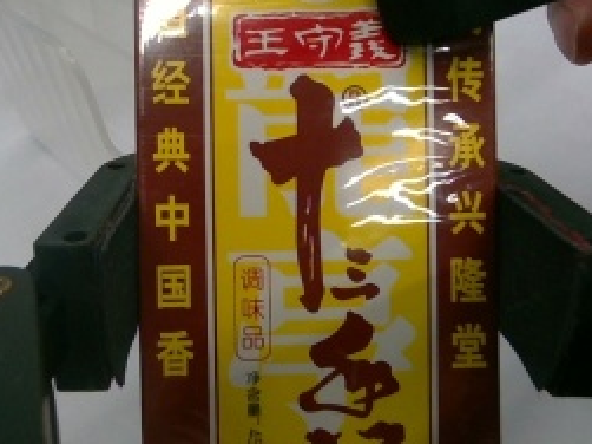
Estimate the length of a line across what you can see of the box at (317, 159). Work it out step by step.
Physical size ≈ 5.7 cm
Edge pixels: (140, 162), (494, 158)
Size in pixels = √((494 - 140)² + (162 - 158)²) = 354 px
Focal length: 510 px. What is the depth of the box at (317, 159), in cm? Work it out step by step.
Depth = focal length × physical size / size in pixels = 510 × 5.7 / 354 = 8.2 cm
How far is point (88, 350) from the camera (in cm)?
7.0
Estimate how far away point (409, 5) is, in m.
0.08
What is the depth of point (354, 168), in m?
0.08
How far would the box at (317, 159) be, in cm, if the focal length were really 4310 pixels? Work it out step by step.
Depth = focal length × physical size / size in pixels = 4310 × 5.7 / 354 = 69.4 cm
